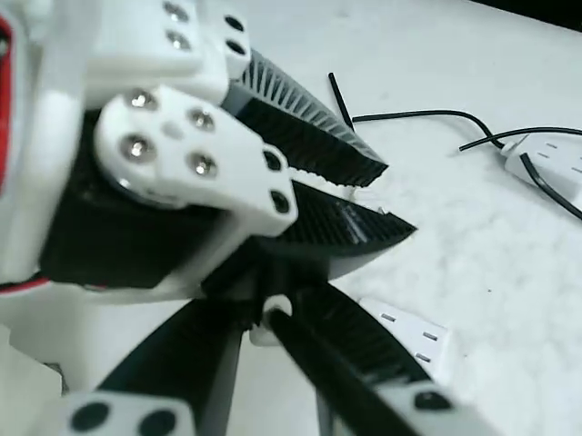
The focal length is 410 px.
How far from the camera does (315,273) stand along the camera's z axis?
107mm

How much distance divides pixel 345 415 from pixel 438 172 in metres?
0.259

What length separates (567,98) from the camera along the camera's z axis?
33.6cm

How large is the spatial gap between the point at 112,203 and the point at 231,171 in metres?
0.022

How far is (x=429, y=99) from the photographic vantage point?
13.98 inches

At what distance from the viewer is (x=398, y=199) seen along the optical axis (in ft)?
0.960

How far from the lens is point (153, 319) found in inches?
10.15

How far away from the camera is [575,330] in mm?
222

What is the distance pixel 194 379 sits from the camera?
0.275 feet

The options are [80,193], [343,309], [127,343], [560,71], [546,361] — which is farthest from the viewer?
[560,71]

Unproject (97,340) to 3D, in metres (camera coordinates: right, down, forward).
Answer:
(-0.115, 0.079, 0.255)

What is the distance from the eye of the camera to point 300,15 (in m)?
0.475

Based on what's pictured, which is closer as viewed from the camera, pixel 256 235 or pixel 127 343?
pixel 256 235

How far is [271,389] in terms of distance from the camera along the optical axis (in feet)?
0.732

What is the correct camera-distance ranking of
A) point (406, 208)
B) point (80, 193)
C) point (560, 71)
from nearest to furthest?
1. point (80, 193)
2. point (406, 208)
3. point (560, 71)

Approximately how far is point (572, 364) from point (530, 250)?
0.230 ft

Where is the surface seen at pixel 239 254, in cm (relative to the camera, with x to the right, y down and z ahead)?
(-1.0, 0.9, 9.1)

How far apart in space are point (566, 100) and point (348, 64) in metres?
0.188

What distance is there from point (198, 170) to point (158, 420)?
0.044 m

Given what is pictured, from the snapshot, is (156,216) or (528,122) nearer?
(156,216)

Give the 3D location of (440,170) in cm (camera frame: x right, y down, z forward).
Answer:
(11.3, -3.1, 30.4)

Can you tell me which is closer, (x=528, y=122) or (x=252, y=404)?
(x=252, y=404)
